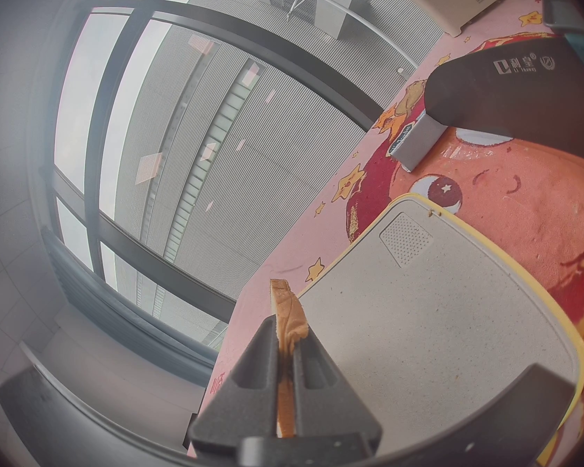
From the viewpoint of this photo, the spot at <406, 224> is 5 inches away.
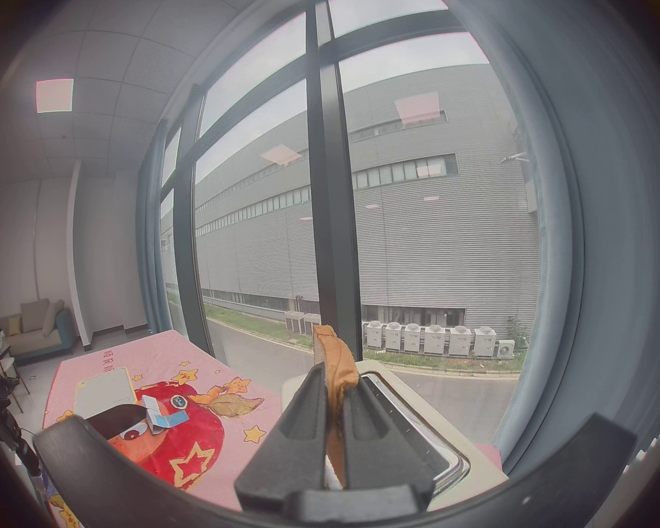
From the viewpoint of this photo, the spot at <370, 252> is 24 inches away.
